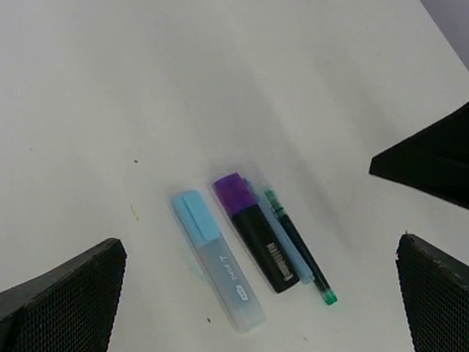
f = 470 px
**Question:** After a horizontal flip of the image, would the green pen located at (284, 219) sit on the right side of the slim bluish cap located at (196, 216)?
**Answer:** No.

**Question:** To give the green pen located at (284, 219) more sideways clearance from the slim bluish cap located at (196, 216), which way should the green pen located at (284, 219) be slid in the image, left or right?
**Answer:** Right.

